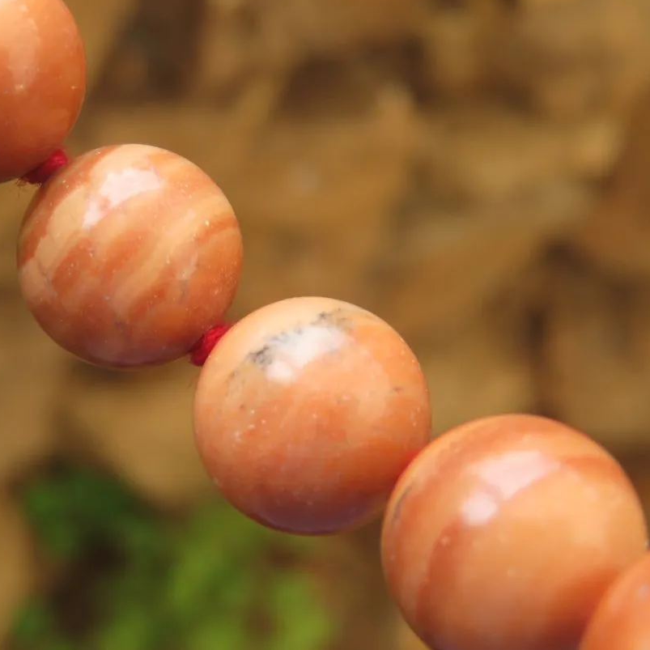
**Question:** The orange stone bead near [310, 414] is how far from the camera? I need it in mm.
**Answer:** 80 millimetres

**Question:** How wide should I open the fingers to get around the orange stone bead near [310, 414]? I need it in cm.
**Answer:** 1.2 centimetres

